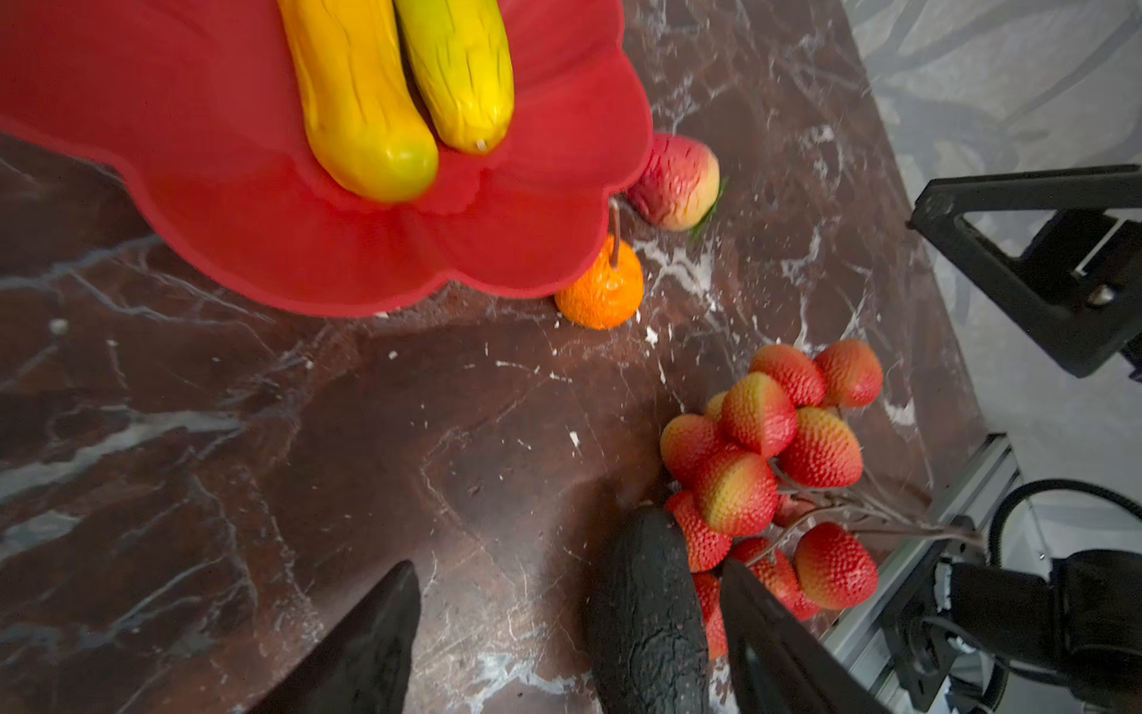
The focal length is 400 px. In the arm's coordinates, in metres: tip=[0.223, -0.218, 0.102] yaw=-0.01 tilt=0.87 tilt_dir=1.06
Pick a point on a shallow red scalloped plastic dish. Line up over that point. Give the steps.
Shallow red scalloped plastic dish: pixel (156, 87)
Spot straight below the gripper: (455, 536)
Offset right in the image ≈ -0.118 m
Offset up in the image ≈ 0.147 m
Image right, in the arm's axes = (cos(yaw), sin(yaw)) = (cos(-0.01), sin(-0.01)) = (1.000, -0.010)
Image up, in the arm's axes = (-sin(yaw), cos(yaw)) = (0.010, 1.000)
Move = offset right * image right + offset up * image up = -0.118 * (1.000, -0.010) + 0.147 * (0.010, 1.000) = (-0.117, 0.148) m
Goal = tip + move = (0.223, -0.218) + (-0.117, 0.148) = (0.106, -0.070) m
Distance to move = sqrt((-0.117)^2 + 0.148^2) = 0.189 m
Lined up already (within 0.02 m)? 0.189 >= 0.02, so no
